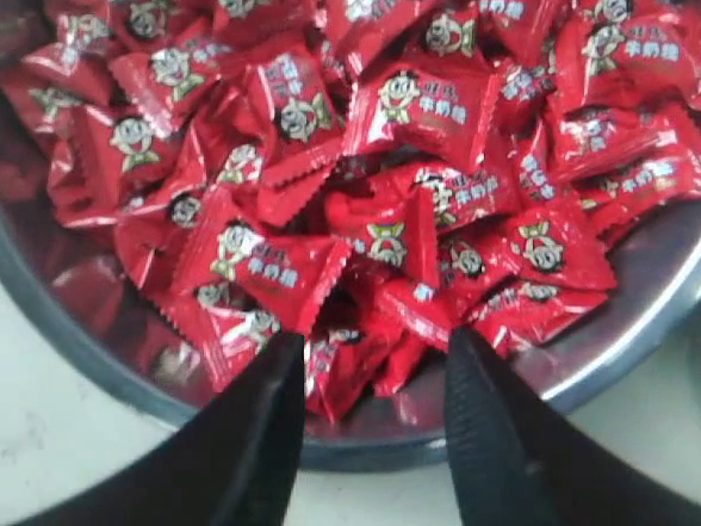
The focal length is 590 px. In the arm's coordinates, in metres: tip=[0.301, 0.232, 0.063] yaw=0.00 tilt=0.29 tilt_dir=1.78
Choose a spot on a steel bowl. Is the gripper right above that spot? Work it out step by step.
Steel bowl: at (64, 282)
Where the gripper would land: (386, 309)
Gap right in the picture: about -0.091 m
Gap up in the picture: about 0.008 m
Picture right, in the arm's axes = (cos(yaw), sin(yaw)) = (cos(0.00), sin(0.00)) = (1.000, 0.000)
Picture up, in the arm's axes = (-sin(yaw), cos(yaw)) = (0.000, 1.000)
Move = gap right * picture right + gap up * picture up = -0.091 * (1.000, 0.000) + 0.008 * (0.000, 1.000) = (-0.091, 0.008) m
New position = tip + move = (0.301, 0.232) + (-0.091, 0.008) = (0.210, 0.240) m
Length of the move = sqrt((-0.091)^2 + 0.008^2) = 0.091 m
Lined up (within 0.02 m)? 0.091 >= 0.02, so no
